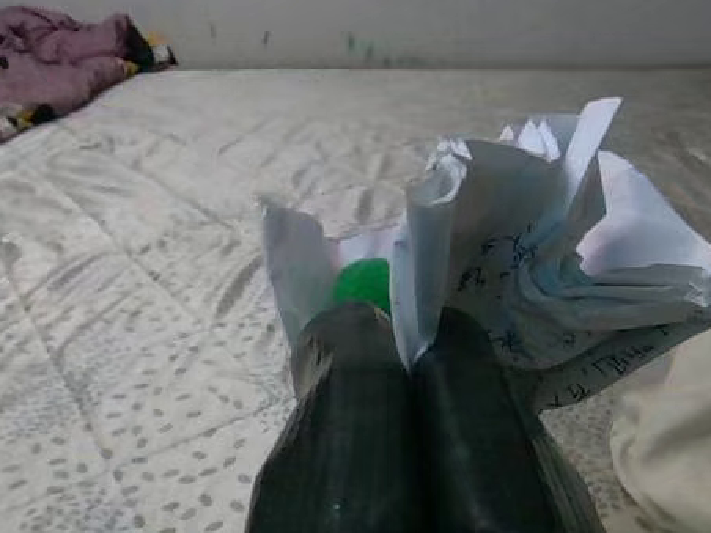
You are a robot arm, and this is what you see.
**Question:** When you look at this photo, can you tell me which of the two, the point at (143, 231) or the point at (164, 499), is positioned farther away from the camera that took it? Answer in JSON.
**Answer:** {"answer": "point at (143, 231)"}

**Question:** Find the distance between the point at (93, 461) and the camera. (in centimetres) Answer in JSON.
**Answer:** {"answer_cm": 32.2}

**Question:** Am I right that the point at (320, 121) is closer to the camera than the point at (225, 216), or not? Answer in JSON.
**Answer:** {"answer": false}

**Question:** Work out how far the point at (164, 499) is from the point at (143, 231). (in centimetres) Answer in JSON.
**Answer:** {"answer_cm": 35.5}

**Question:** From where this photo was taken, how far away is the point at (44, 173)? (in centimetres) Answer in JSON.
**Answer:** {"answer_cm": 77.8}

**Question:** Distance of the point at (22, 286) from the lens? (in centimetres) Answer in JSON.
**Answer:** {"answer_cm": 50.8}

